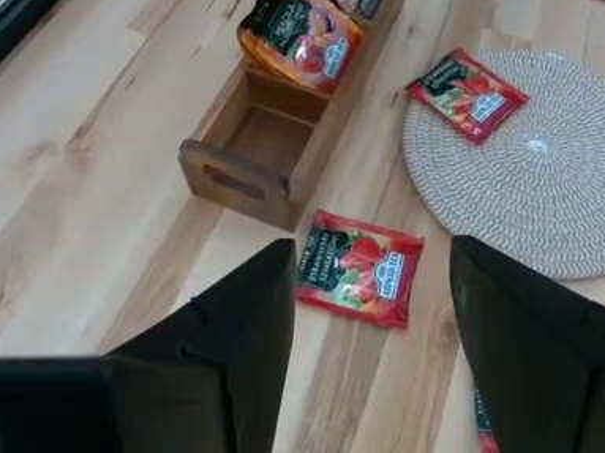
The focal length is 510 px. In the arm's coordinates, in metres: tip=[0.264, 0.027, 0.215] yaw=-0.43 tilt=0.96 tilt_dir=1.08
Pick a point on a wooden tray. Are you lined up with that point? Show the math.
Wooden tray: at (272, 112)
Where the gripper would land, going straight down: (321, 426)
Error right in the picture ≈ -0.040 m
Error up in the picture ≈ 0.209 m
Picture right, in the arm's axes = (cos(yaw), sin(yaw)) = (cos(-0.43), sin(-0.43)) = (0.909, -0.417)
Picture up, in the arm's axes = (-sin(yaw), cos(yaw)) = (0.417, 0.909)
Move = error right × picture right + error up × picture up = -0.040 × (0.909, -0.417) + 0.209 × (0.417, 0.909) = (0.051, 0.207) m
New position = tip + move = (0.264, 0.027) + (0.051, 0.207) = (0.315, 0.234) m
Distance to move = √(0.051² + 0.207²) = 0.213 m
Lined up (within 0.02 m)? 0.213 ≥ 0.02, so no
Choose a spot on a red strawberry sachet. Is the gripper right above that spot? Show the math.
Red strawberry sachet: at (360, 256)
Where the gripper would land, going straight down: (321, 426)
Error right in the picture ≈ 0.023 m
Error up in the picture ≈ 0.100 m
Picture right, in the arm's axes = (cos(yaw), sin(yaw)) = (cos(-0.43), sin(-0.43)) = (0.909, -0.417)
Picture up, in the arm's axes = (-sin(yaw), cos(yaw)) = (0.417, 0.909)
Move = error right × picture right + error up × picture up = 0.023 × (0.909, -0.417) + 0.100 × (0.417, 0.909) = (0.063, 0.081) m
New position = tip + move = (0.264, 0.027) + (0.063, 0.081) = (0.327, 0.108) m
Distance to move = √(0.063² + 0.081²) = 0.103 m
Lined up (within 0.02 m)? 0.103 ≥ 0.02, so no
